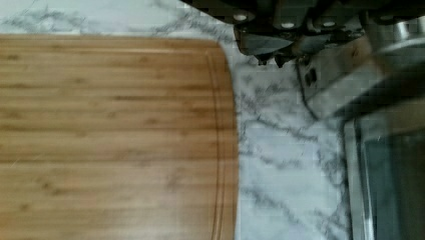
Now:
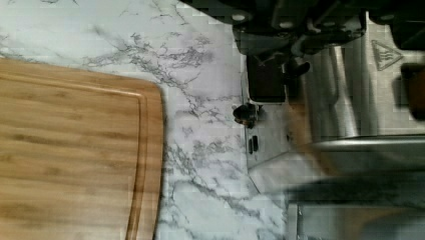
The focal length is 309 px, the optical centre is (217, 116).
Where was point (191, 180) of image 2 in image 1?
[257, 118]
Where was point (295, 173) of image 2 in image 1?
[359, 85]
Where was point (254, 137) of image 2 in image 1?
[311, 70]
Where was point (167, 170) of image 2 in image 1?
[238, 112]
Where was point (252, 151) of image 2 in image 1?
[310, 83]
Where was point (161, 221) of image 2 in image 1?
[239, 152]
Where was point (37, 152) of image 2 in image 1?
[135, 108]
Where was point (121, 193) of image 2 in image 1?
[207, 132]
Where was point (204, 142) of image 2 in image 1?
[263, 86]
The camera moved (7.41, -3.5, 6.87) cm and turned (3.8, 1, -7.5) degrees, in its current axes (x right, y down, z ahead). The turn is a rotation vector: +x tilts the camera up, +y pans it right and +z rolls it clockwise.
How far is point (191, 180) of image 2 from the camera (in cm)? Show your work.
Match in image 1: (257, 118)
Lens distortion: small
With the camera's turn undone = (257, 118) rotated by (-3.8, -1, 7.5) degrees = (250, 143)
Parallax in x = 250 - 191 = 59 px
Pixels from centre = 250 - 217 = 33 px
Depth = (focal length × move right - pixels from centre × move ahead) / parallax = (309 × 7.41 - 33 × 6.87) / 59 = (2289.69 - 226.71) / 59 = 2062.98 / 59 = 35.0 cm
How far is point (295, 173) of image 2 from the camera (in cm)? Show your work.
Match in image 1: (359, 85)
Lens distortion: small
With the camera's turn undone = (359, 85) rotated by (-3.8, -1, 7.5) degrees = (354, 124)
Parallax in x = 354 - 295 = 59 px
Pixels from centre = 354 - 217 = 137 px
Depth = (focal length × move right - pixels from centre × move ahead) / parallax = (309 × 7.41 - 137 × 6.87) / 59 = (2289.69 - 941.19) / 59 = 1348.5 / 59 = 22.9 cm
